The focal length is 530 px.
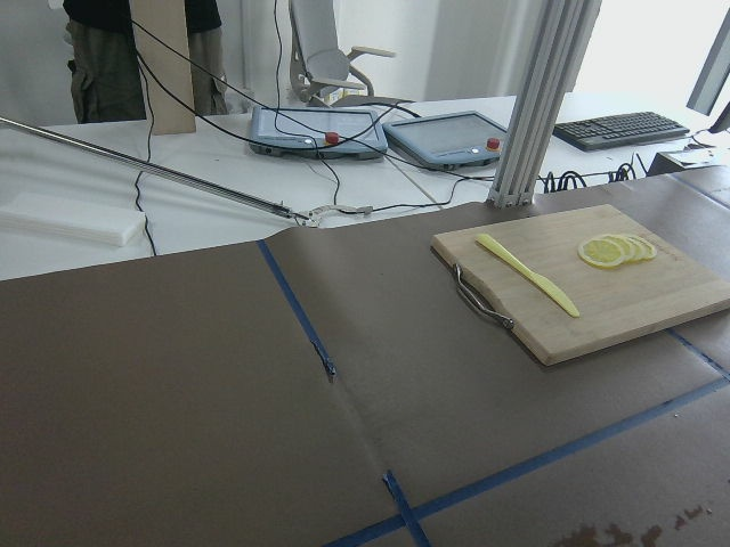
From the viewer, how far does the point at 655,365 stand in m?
0.571

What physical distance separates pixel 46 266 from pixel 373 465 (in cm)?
59.0

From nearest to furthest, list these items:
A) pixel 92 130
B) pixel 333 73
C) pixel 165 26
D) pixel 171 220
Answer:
pixel 171 220
pixel 165 26
pixel 92 130
pixel 333 73

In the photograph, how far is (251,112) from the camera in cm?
128.1

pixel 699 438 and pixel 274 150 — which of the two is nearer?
pixel 699 438

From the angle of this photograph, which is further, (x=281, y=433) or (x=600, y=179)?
(x=600, y=179)

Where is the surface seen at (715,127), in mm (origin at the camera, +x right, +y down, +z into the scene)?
(741, -317, 1117)

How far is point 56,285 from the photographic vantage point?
0.571 m

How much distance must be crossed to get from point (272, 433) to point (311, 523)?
0.086 metres

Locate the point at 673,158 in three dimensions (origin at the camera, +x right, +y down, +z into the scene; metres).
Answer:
(0.678, -0.259, 1.165)

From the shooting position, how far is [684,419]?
0.512 meters

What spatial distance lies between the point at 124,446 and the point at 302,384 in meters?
0.157

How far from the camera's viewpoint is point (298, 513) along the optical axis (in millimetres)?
398

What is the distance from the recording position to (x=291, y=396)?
0.486 m

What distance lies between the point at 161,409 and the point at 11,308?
0.214 metres

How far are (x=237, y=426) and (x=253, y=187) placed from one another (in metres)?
0.633

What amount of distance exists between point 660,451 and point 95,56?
1.475 m

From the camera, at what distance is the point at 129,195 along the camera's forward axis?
0.930 meters

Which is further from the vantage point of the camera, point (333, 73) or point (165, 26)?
point (333, 73)

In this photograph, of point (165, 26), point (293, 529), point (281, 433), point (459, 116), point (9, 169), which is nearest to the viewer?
point (293, 529)

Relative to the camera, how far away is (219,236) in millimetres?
862

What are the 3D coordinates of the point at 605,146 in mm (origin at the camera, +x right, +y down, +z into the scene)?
(608, -331, 1347)

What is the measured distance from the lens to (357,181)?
1.064 m
